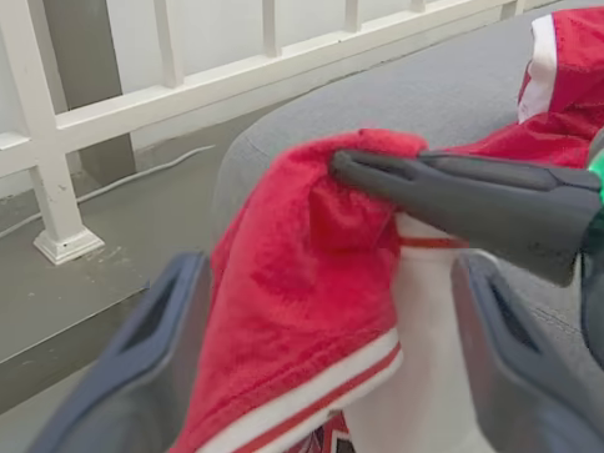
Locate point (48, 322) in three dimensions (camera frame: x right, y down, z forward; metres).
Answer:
(-0.314, 0.119, 0.752)

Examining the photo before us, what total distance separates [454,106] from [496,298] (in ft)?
1.821

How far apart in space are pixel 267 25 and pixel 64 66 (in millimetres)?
338

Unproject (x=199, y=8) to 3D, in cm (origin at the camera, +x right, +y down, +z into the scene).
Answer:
(-18.6, -39.8, 111.1)

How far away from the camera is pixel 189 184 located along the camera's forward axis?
3.353ft

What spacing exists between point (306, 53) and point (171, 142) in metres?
0.311

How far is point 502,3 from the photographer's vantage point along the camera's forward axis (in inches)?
55.45

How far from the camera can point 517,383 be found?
0.253 ft

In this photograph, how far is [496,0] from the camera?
1388 millimetres

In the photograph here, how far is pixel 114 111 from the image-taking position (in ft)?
2.693

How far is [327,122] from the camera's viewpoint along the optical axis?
2.007 ft

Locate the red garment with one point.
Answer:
(298, 307)

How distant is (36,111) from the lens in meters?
0.745

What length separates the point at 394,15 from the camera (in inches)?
46.88
